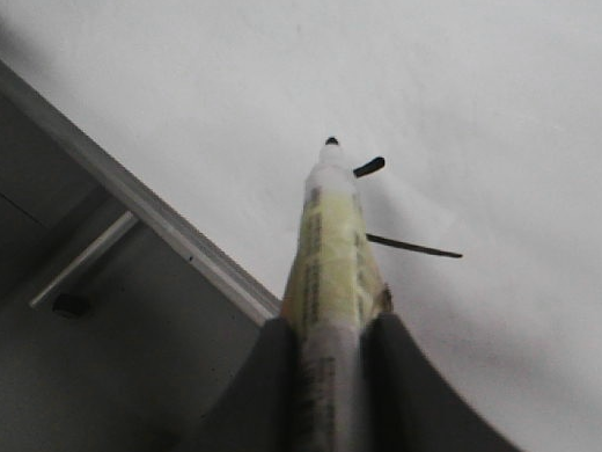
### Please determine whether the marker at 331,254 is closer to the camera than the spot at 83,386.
Yes.

